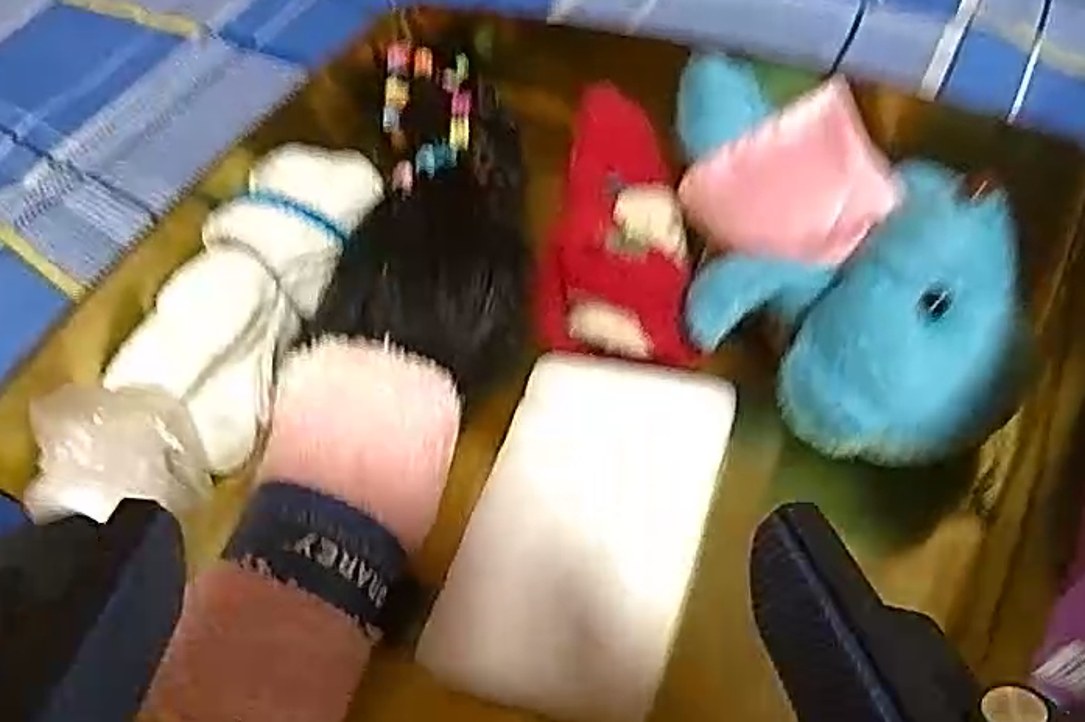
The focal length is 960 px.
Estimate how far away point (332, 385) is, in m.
0.256
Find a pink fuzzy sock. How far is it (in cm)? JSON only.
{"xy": [277, 632], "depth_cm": 21.2}
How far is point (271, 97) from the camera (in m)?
0.437
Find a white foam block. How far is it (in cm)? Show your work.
Position in the image: (570, 576)
Opposite edges: (479, 501), (693, 567)
Apparent size = sqrt((693 - 479)^2 + (567 - 501)^2) = 224 px
True size ≈ 5.7 cm
Depth = focal length * true size / apparent size = 960 * 5.7 / 224 = 24.4 cm
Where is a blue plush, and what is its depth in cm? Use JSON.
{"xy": [900, 364], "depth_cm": 21.0}
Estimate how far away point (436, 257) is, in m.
0.300
